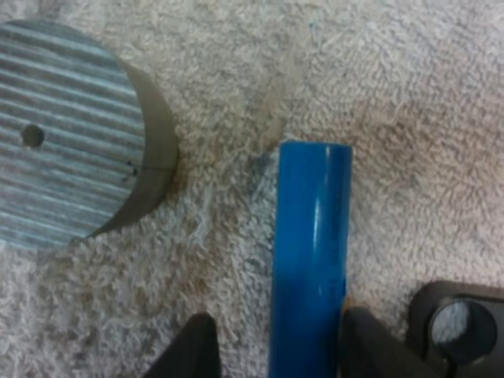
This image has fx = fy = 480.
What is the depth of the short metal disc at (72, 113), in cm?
10.1
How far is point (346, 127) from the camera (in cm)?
12.7
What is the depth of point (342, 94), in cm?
12.7
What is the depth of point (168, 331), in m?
0.13
